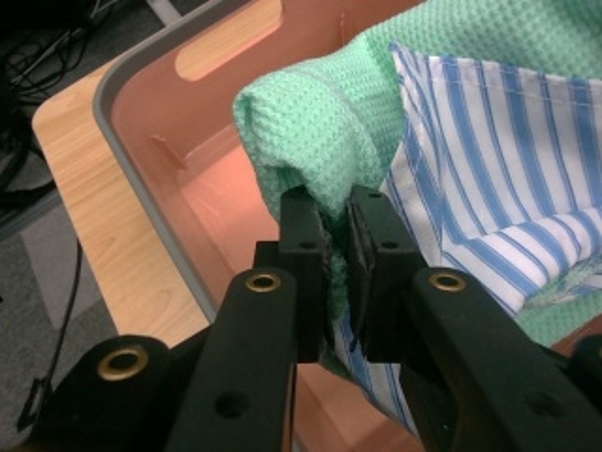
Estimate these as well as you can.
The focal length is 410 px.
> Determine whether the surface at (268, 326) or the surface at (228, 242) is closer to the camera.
In the depth comparison of the surface at (268, 326) and the surface at (228, 242), the closer one is the surface at (268, 326).
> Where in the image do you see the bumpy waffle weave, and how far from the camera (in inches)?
(316, 121), 4 inches
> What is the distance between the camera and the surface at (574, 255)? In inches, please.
The scene depth at the surface at (574, 255) is 4 inches.
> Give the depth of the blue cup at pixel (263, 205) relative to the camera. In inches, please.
I can't spot any blue cup.
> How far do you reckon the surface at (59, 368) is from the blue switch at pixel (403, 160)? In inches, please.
I can't answer that: there isn't a blue switch in the photo.
